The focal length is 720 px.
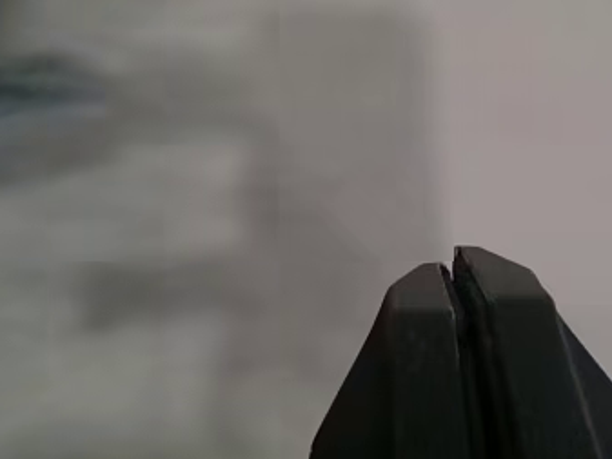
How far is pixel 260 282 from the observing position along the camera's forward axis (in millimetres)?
190

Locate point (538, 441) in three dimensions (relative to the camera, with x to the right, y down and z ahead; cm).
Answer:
(2.0, 1.8, 6.0)

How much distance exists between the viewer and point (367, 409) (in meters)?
0.067

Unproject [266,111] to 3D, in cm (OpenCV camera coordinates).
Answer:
(-1.1, -3.3, 20.3)

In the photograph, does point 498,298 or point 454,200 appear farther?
point 454,200

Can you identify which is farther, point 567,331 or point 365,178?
point 365,178

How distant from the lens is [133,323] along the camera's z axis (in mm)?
179

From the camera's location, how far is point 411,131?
21.8 centimetres

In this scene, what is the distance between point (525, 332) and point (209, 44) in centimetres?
15.2

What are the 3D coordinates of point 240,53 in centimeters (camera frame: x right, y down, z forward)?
(-1.8, -4.9, 20.5)

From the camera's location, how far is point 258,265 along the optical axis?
191 millimetres

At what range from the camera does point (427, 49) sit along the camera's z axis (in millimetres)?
227

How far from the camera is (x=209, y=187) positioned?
192 mm

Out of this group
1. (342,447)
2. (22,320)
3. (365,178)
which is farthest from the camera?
(365,178)

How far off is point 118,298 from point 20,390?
2.9cm

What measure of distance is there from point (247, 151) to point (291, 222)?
2.2 cm

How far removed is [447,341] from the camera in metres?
0.072

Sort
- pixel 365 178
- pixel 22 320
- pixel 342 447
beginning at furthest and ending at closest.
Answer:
pixel 365 178 → pixel 22 320 → pixel 342 447

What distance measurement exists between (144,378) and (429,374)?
0.394 ft

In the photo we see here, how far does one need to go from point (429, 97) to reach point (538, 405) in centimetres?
17.1

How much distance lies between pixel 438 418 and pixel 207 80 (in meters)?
0.151

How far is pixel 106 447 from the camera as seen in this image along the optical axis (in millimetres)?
167
